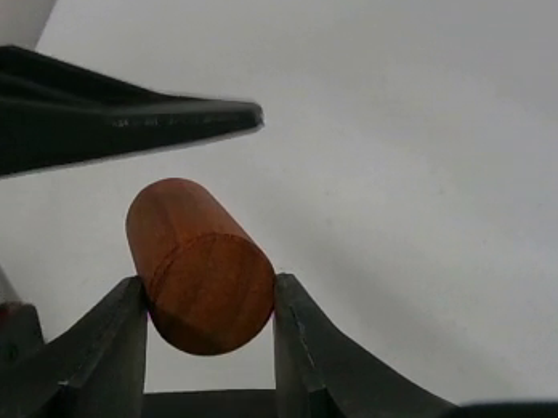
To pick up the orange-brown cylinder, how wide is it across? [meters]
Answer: 0.025 m
